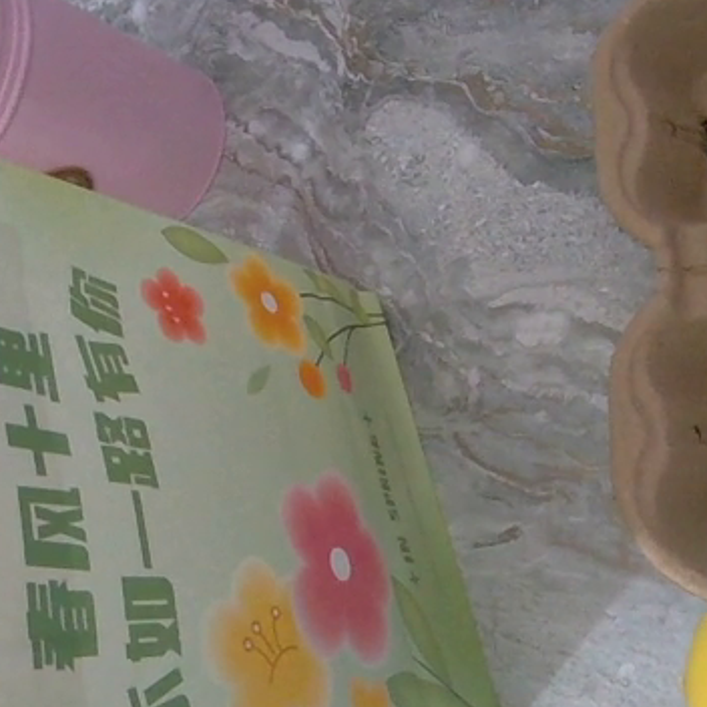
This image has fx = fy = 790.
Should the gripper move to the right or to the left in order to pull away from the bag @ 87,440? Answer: right
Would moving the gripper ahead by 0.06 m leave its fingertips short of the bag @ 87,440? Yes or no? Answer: Yes.
